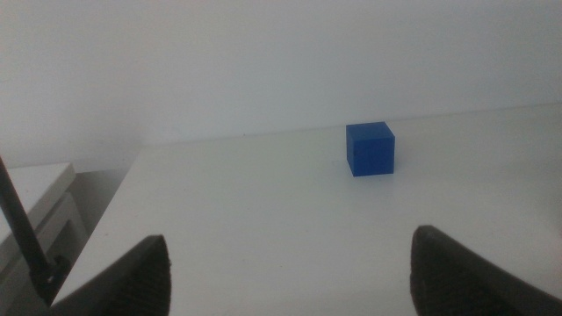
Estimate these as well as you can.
In a straight line, how far is the blue cube from the fingertips, in inches? Digits only. 14.7
